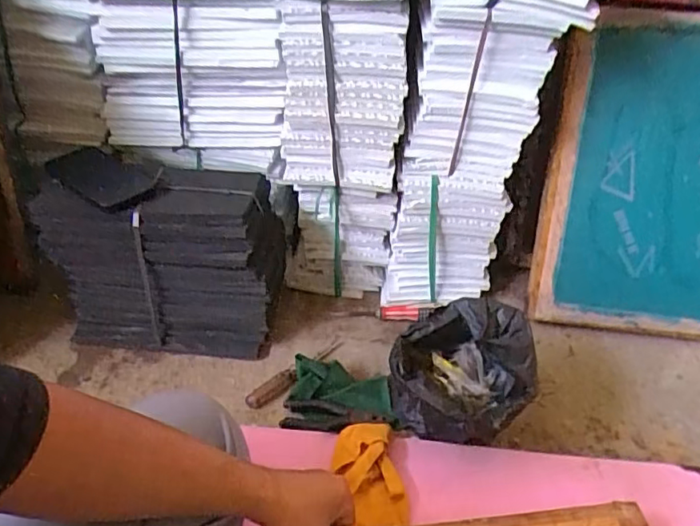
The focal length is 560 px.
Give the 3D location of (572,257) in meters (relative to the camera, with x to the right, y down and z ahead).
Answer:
(0.341, -0.008, 0.859)

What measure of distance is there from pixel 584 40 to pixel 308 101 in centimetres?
37.9

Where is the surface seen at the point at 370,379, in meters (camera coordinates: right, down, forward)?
(0.029, 0.163, 0.783)

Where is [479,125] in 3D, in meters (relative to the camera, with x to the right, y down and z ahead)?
(0.171, -0.181, 0.739)

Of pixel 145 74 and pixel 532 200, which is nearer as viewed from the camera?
pixel 145 74

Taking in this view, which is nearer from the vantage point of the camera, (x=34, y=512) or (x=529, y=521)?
(x=34, y=512)

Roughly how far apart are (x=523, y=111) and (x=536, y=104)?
17 millimetres

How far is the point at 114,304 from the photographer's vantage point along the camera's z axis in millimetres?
794

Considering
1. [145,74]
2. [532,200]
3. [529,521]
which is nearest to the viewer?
[529,521]

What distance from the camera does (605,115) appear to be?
0.79m

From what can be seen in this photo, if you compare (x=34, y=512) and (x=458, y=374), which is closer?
(x=34, y=512)

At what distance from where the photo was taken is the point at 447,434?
71.5cm

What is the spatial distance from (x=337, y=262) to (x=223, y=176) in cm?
22.4

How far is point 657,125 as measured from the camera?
0.78m

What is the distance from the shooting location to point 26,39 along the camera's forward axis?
779 millimetres

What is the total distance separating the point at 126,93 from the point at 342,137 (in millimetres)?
320

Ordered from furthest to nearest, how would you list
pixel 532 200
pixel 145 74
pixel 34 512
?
pixel 532 200, pixel 145 74, pixel 34 512

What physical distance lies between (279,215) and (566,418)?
1.654ft

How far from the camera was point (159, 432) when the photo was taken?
0.47 meters

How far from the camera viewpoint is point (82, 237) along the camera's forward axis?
0.75 m

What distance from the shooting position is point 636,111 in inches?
30.73

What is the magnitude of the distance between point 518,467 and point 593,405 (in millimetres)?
176

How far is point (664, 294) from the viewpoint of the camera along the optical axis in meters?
0.84
